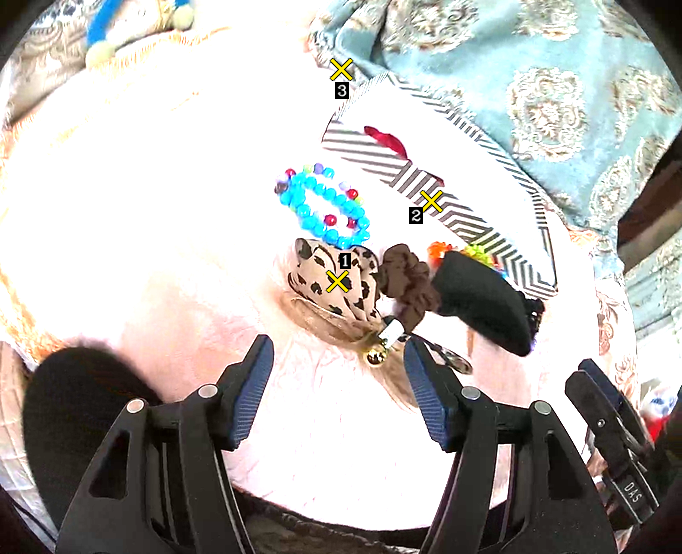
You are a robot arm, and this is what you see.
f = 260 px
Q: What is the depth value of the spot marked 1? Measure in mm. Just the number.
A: 132
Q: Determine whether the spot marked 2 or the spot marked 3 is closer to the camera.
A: spot marked 2
